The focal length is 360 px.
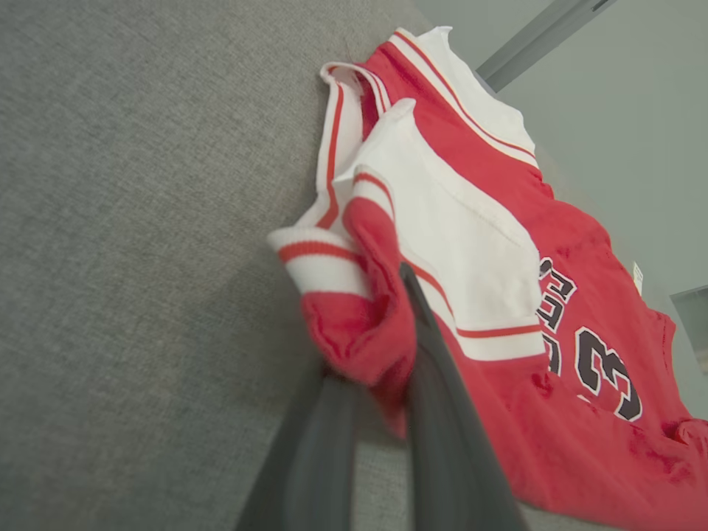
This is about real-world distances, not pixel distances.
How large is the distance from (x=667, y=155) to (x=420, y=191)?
799 millimetres

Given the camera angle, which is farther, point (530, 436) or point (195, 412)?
point (530, 436)

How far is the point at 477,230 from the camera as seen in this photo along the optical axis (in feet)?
0.620

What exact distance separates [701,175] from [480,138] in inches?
31.65

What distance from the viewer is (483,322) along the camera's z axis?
0.170m

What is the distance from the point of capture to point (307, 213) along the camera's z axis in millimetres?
142

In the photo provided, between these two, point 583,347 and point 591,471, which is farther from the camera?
point 583,347

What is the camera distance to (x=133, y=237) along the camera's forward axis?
107mm

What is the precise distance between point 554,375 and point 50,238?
0.232 m

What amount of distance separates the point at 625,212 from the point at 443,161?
854 mm

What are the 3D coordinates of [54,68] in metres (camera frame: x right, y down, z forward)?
(-0.090, -0.059, 0.106)

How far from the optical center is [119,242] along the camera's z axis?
0.105 meters

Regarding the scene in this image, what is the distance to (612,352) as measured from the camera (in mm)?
253

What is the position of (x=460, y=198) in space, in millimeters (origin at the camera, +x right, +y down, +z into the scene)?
(57, -36, 190)

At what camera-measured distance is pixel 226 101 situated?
138 millimetres

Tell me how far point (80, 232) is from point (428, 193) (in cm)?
13.8

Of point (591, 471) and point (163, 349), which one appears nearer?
point (163, 349)

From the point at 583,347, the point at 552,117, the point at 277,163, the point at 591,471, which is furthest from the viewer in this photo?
the point at 552,117

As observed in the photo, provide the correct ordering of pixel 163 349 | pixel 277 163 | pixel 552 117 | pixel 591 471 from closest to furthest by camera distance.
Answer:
pixel 163 349 → pixel 277 163 → pixel 591 471 → pixel 552 117

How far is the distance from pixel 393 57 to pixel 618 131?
678 mm

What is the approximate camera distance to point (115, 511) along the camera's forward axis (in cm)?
9.0

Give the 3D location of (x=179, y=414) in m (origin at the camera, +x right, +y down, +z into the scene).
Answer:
(-0.048, 0.042, 0.103)

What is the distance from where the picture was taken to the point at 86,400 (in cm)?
9.2
